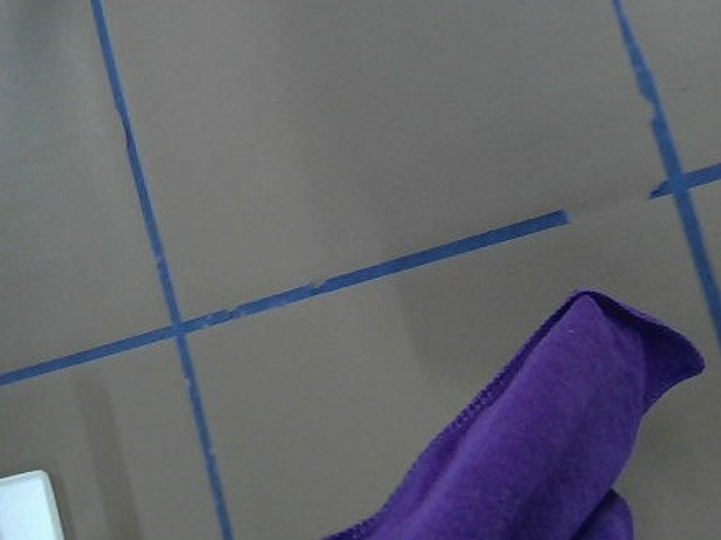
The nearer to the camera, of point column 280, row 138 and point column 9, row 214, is point column 280, row 138.
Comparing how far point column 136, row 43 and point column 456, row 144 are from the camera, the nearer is point column 456, row 144.
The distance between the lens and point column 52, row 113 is 677 mm.
